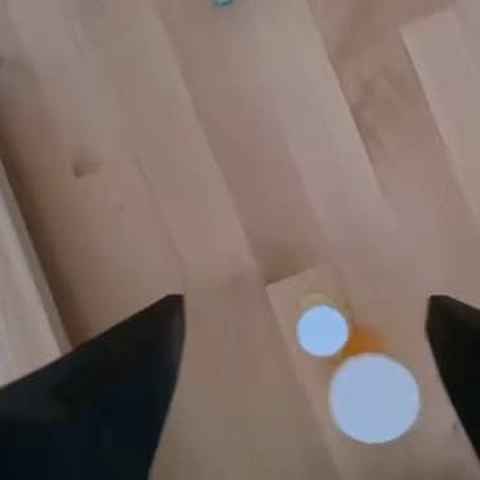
Operator: To tow the smaller cap near (322, 327) toward the nearer side edge of the picture, do you pull it right?
Robot: Yes
Operator: Imagine arms parked at each side of the frame. Which arm, right or left, would need to stretch more to reach the smaller cap near (322, 327)?
Robot: Left
